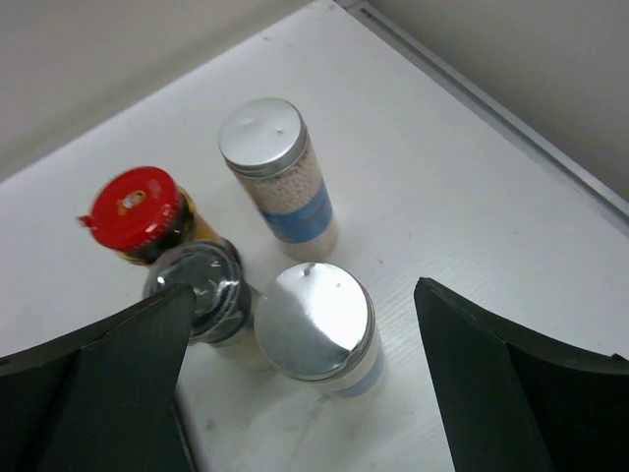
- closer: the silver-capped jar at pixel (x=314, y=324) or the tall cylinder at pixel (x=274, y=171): the silver-capped jar
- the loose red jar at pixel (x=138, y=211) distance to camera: 25.8 centimetres
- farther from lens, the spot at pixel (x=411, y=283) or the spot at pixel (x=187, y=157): the spot at pixel (x=187, y=157)
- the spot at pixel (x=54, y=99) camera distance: 49.6 centimetres
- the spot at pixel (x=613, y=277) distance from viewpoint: 30.6 centimetres
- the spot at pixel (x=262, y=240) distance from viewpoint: 38.8 centimetres
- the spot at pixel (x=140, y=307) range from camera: 11.4 centimetres
